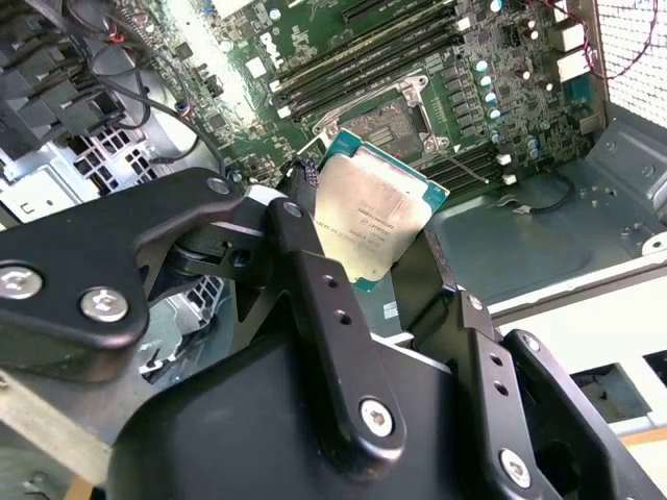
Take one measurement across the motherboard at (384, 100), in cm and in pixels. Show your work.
Real size ≈ 32.6 cm
Edge pixels: (189, 100), (590, 100)
Size in the image = 590 - 189 = 401 px
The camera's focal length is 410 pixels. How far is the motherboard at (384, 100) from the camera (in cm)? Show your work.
Depth = focal length * real size / size in the image = 410 * 32.6 / 401 = 33.3 cm
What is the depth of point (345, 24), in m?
0.310
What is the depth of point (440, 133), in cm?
35.3
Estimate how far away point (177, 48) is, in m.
0.324
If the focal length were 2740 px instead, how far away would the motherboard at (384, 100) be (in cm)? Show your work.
Depth = focal length * real size / size in the image = 2740 * 32.6 / 401 = 222.8 cm
